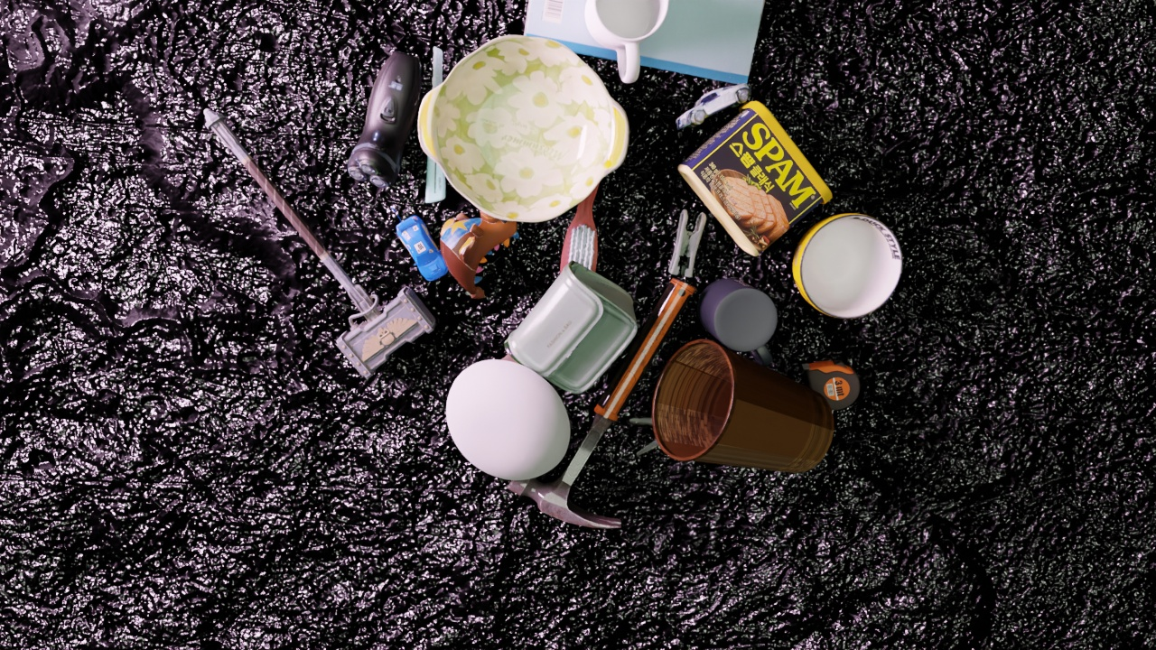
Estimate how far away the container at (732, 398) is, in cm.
92.5
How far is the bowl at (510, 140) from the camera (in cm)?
88.5
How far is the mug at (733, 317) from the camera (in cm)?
94.1
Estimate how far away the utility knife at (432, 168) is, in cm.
90.0
